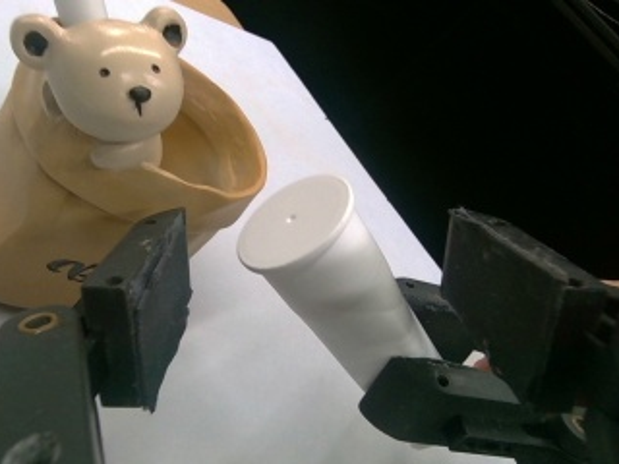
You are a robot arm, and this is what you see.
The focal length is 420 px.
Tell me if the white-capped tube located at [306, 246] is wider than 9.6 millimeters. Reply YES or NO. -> YES
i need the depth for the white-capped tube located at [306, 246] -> 82 millimeters
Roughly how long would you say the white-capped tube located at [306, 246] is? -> 50 millimeters
